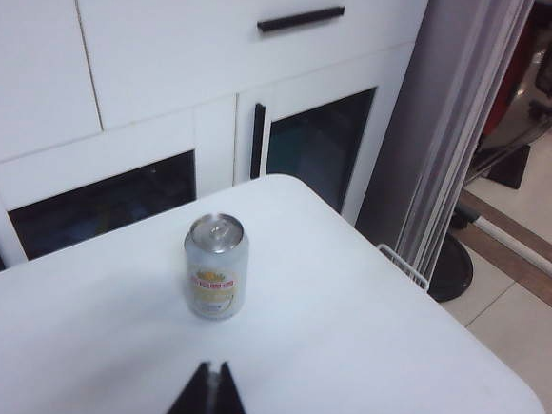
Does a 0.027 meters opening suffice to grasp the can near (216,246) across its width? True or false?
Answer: false
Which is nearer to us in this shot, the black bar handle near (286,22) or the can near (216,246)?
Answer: Of the black bar handle near (286,22) and the can near (216,246), the one in front from the camera's view is the can.
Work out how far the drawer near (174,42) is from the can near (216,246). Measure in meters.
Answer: The distance of the drawer near (174,42) from the can near (216,246) is about 0.267 meters.
